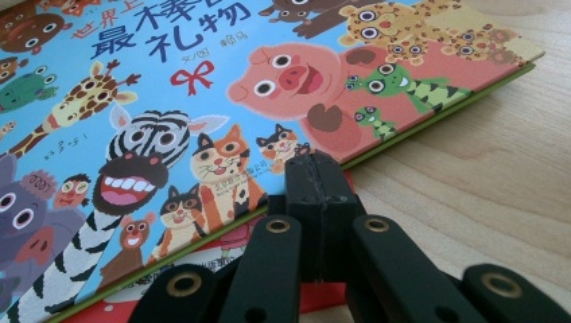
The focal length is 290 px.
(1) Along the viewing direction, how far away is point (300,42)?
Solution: 0.146 m
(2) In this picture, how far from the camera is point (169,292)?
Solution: 0.053 m
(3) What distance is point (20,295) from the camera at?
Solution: 0.104 m
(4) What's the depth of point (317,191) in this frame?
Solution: 0.078 m
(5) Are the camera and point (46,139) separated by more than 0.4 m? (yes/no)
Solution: no
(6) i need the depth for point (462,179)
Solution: 0.118 m
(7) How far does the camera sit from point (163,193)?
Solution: 0.115 m
